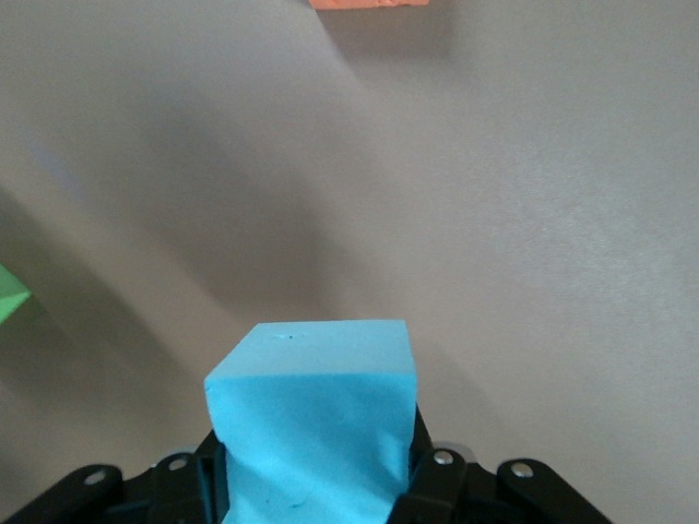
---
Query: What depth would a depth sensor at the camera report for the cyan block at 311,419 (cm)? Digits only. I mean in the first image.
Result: 11.8
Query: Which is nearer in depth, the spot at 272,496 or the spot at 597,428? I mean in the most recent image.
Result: spot at 272,496
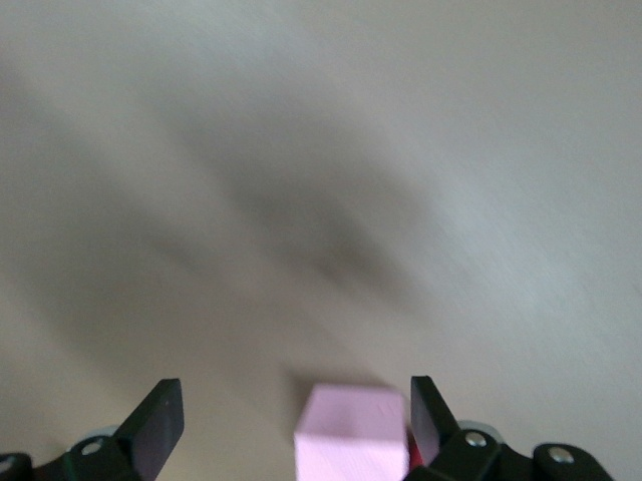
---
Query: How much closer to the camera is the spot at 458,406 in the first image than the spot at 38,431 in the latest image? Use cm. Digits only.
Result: 4.8
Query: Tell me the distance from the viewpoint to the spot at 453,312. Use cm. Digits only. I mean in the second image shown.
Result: 24.8
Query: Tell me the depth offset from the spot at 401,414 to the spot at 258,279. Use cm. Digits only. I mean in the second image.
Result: 4.0
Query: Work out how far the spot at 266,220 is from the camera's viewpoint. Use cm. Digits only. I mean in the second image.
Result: 26.5
